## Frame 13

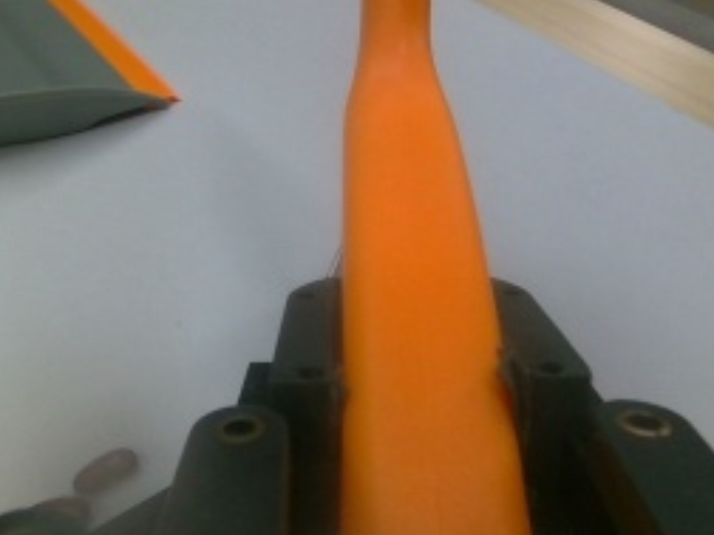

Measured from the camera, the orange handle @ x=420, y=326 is 8.4 cm away.
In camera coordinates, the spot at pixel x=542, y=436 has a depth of 7.7 cm.
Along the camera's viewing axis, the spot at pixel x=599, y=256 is 21.2 cm out.
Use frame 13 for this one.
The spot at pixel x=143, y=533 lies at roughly 6.4 cm from the camera.
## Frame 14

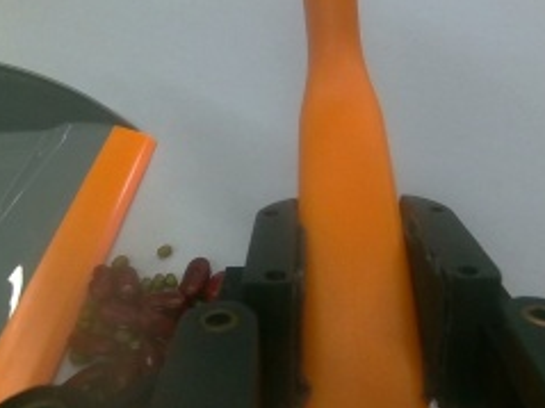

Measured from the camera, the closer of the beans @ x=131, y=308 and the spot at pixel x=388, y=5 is the beans @ x=131, y=308.
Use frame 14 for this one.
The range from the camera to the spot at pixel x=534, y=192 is 19.5 cm.
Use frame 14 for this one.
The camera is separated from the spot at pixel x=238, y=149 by 20.3 cm.
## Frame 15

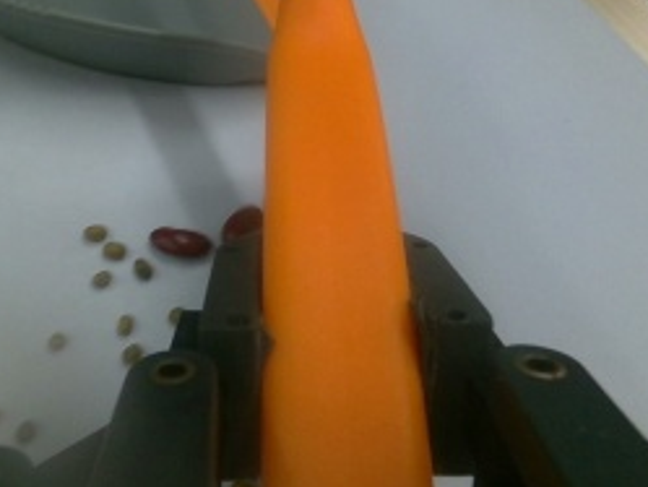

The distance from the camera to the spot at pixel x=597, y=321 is 18.6 cm.
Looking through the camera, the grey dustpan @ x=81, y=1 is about 20.4 cm away.
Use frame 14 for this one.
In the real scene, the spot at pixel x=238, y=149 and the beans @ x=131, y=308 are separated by 7.8 cm, point to point.
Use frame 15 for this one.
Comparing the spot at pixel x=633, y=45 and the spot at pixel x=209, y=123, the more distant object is the spot at pixel x=633, y=45.
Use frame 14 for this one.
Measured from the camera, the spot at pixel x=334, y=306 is 8.3 cm away.
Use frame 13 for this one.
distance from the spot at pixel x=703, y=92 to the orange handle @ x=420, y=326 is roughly 30.4 cm
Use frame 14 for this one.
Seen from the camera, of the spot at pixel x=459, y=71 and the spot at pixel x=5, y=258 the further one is the spot at pixel x=459, y=71.
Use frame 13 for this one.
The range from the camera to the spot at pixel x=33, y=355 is 17.7 cm.
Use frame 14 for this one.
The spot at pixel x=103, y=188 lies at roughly 18.2 cm from the camera.
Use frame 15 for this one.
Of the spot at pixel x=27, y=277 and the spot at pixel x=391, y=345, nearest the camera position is the spot at pixel x=391, y=345.
